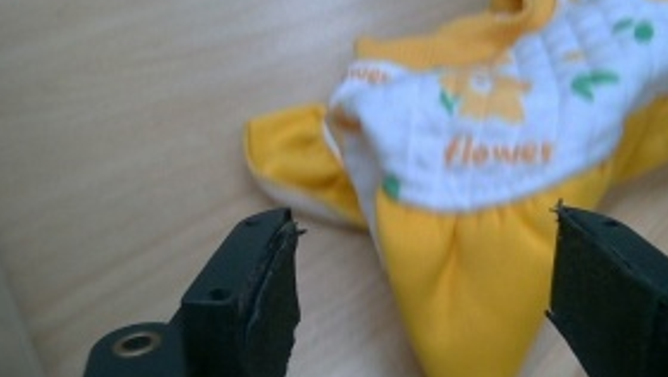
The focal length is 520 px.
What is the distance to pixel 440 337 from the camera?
5.68 inches

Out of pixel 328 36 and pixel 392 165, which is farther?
pixel 328 36

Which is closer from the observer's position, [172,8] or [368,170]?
[368,170]

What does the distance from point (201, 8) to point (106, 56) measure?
5.5 centimetres

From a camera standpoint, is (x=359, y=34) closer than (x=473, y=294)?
No

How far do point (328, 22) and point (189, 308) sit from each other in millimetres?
228

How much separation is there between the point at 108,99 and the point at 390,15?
0.145 metres

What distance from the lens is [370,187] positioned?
0.547 ft

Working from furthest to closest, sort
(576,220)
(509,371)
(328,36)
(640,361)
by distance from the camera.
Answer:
(328,36), (509,371), (576,220), (640,361)

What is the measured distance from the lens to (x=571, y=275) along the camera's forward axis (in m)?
0.090

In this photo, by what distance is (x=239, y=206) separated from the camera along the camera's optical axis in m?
0.205

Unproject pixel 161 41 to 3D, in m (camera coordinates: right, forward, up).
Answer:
(-0.084, 0.264, 0.071)

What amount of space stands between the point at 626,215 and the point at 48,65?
264mm

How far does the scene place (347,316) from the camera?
0.177 m

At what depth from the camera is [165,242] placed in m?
0.195

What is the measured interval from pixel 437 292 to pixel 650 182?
128 millimetres

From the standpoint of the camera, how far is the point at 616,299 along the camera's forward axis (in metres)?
0.076

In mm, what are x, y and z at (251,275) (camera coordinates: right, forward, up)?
(-12, 78, -13)

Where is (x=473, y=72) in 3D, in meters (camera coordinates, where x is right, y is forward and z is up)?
(0.046, 0.169, 0.038)

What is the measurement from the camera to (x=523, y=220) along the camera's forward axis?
5.65 inches

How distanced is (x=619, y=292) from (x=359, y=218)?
0.124m

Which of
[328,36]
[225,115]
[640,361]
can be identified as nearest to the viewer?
[640,361]

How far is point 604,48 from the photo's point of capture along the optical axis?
16.6 centimetres
